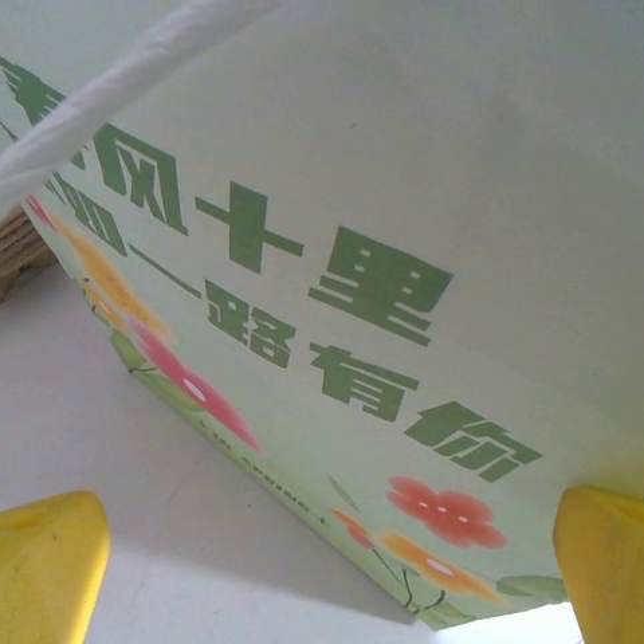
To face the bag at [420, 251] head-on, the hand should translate 11 mm right and 50 mm up.
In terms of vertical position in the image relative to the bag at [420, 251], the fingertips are further down.
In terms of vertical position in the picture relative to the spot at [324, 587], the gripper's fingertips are further up.
